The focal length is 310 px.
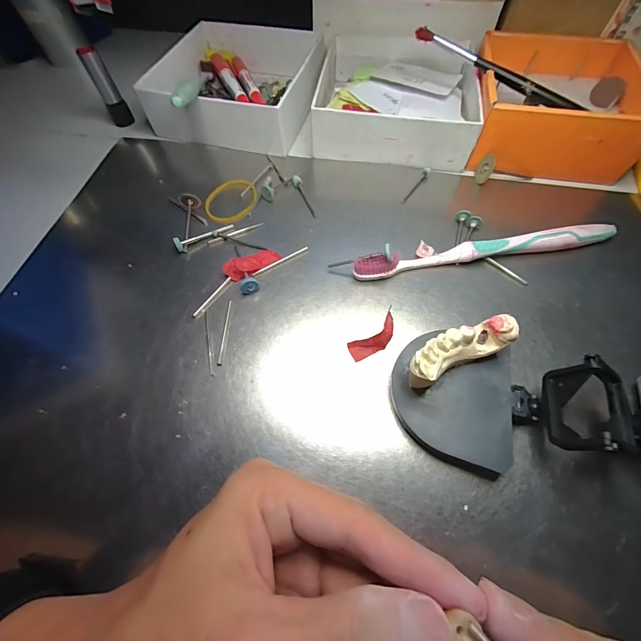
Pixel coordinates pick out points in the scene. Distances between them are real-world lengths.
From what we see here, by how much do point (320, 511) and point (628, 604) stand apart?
5.71 inches

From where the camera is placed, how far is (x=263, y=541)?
0.336ft

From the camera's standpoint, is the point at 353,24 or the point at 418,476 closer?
the point at 418,476

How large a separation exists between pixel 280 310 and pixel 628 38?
373 mm

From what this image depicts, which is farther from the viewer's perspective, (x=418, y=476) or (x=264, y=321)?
(x=264, y=321)

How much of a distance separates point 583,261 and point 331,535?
0.240 meters

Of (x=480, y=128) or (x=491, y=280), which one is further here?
(x=480, y=128)

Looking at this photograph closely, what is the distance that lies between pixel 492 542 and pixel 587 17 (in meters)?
0.401

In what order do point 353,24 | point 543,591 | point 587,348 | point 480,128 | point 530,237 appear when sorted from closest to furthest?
1. point 543,591
2. point 587,348
3. point 530,237
4. point 480,128
5. point 353,24

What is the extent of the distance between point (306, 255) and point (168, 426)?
13.8 centimetres

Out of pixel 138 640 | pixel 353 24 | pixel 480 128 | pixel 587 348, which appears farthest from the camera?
pixel 353 24

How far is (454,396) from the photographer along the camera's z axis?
163 millimetres

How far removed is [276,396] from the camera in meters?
0.177

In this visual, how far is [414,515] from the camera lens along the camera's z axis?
150 mm

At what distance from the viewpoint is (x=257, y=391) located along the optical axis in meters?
0.179

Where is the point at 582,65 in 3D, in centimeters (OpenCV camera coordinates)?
(23.0, -22.4, 27.6)

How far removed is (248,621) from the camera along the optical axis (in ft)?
0.282

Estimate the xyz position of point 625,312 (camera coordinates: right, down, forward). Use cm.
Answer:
(19.3, -0.5, 19.9)

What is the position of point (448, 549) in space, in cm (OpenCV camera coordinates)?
(5.8, 10.5, 14.3)

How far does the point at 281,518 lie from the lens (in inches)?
4.16

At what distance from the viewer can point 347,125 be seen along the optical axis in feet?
0.832

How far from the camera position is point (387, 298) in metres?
0.205

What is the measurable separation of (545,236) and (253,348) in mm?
207
